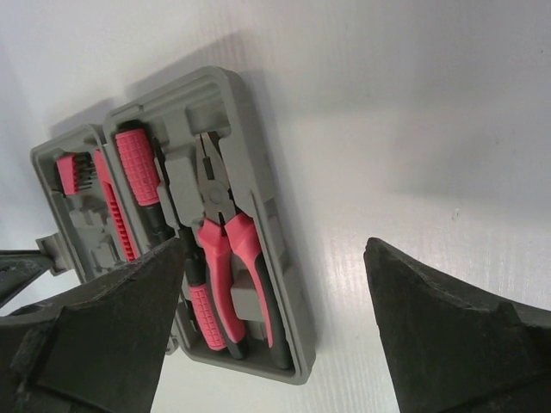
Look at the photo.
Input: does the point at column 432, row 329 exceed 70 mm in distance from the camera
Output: yes
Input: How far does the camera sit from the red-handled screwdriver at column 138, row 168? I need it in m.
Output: Its depth is about 0.233 m.
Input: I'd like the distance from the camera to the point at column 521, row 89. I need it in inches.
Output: Approximately 5.2 in.
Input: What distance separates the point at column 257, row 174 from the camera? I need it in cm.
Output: 18.6 cm or so.
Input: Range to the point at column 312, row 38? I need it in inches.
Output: 6.6 in.
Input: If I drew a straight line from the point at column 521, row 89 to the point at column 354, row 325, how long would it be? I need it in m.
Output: About 0.151 m apart.
